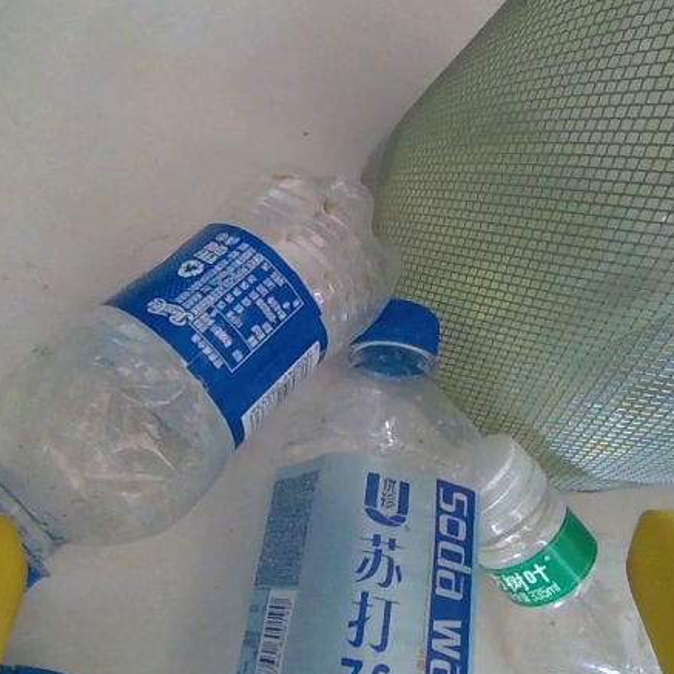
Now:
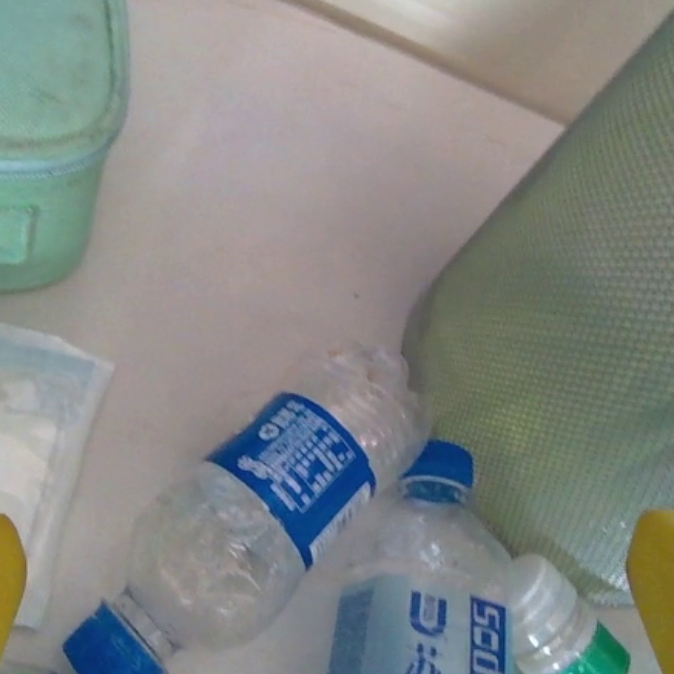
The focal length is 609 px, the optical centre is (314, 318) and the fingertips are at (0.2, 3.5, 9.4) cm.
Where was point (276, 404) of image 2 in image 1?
[203, 238]
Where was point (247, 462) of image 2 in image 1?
[160, 306]
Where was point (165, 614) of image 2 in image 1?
[43, 501]
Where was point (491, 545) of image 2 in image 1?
[460, 422]
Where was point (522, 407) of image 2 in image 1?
[493, 267]
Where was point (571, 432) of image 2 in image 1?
[548, 296]
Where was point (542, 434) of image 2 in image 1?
[515, 297]
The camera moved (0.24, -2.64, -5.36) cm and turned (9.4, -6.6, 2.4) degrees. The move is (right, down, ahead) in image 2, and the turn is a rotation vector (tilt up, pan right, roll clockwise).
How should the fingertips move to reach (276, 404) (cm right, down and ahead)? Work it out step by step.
Same point in image 1: (203, 238)
Lens distortion: small
With the camera's turn undone = (203, 238) rotated by (-9.4, 6.6, -2.4) degrees = (274, 342)
Parallax in y = 342 - 404 = -62 px
Pixels from centre = 342 - 318 = 24 px
Depth = (focal length * move down - pixels from centre * move ahead) / parallax = (609 * (-2.64) - 24 * (-5.36)) / (-62) = (-1607.76 - (-128.64)) / (-62) = -1479.12 / (-62) = 23.9 cm
Right of the camera = (x - centre x) * depth / focal length = (276 - 314) * 23.9 / 609 = -1.5 cm
Down from the camera = (y - centre y) * depth / focal length = (404 - 318) * 23.9 / 609 = 3.4 cm
From the fingertips = (right, down, depth) - fingertips = (-1.5, 3.4, 23.9) - (0.2, 3.5, 9.4) = (-1.7, -0.1, 14.5) cm
Between the fingers? no
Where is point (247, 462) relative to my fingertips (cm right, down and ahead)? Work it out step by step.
Same point in image 1: (160, 306)
Lens distortion: small
With the camera's turn undone = (160, 306) rotated by (-9.4, 6.6, -2.4) degrees = (233, 411)
Parallax in y = 411 - 462 = -51 px
Pixels from centre = 411 - 318 = 93 px
Depth = (focal length * move down - pixels from centre * move ahead) / parallax = (609 * (-2.64) - 93 * (-5.36)) / (-51) = (-1607.76 - (-498.48)) / (-51) = -1109.28 / (-51) = 21.8 cm
Right of the camera = (x - centre x) * depth / focal length = (247 - 314) * 21.8 / 609 = -2.4 cm
Down from the camera = (y - centre y) * depth / focal length = (462 - 318) * 21.8 / 609 = 5.2 cm
From the fingertips = (right, down, depth) - fingertips = (-2.4, 5.2, 21.8) - (0.2, 3.5, 9.4) = (-2.6, 1.7, 12.4) cm
Between the fingers? no
